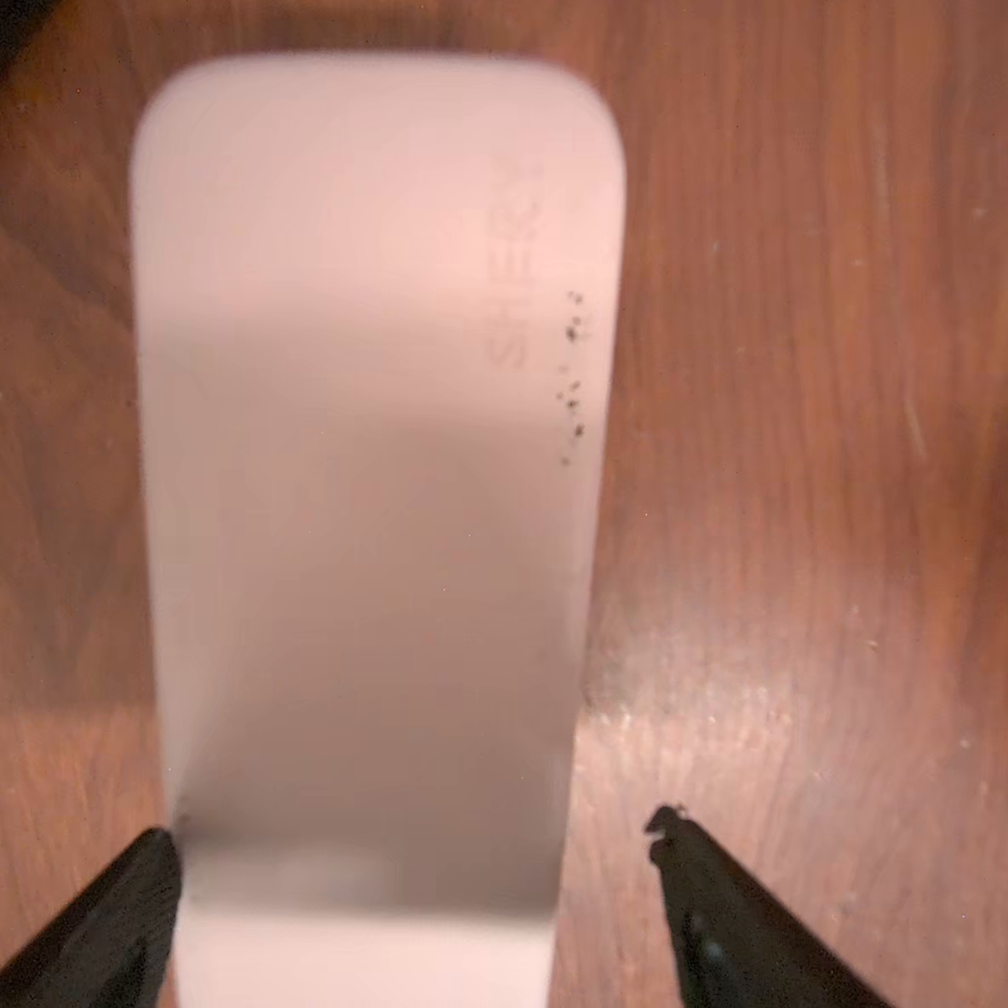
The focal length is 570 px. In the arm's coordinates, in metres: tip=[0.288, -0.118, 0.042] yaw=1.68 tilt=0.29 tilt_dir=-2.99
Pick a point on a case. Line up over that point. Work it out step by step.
Case: pixel (372, 432)
Where the gripper would land: (427, 834)
Error right in the image ≈ -0.008 m
Error up in the image ≈ 0.062 m
Image right, in the arm's axes = (cos(yaw), sin(yaw)) = (cos(1.68), sin(1.68)) = (-0.109, 0.994)
Image up, in the arm's axes = (-sin(yaw), cos(yaw)) = (-0.994, -0.109)
Move = error right × image right + error up × image up = -0.008 × (-0.109, 0.994) + 0.062 × (-0.994, -0.109) = (-0.061, -0.015) m
Goal = tip + move = (0.288, -0.118) + (-0.061, -0.015) = (0.227, -0.133) m
Distance to move = √((-0.061)² + (-0.015)²) = 0.063 m
Lined up before the move (within 0.02 m)? 0.063 ≥ 0.02, so no
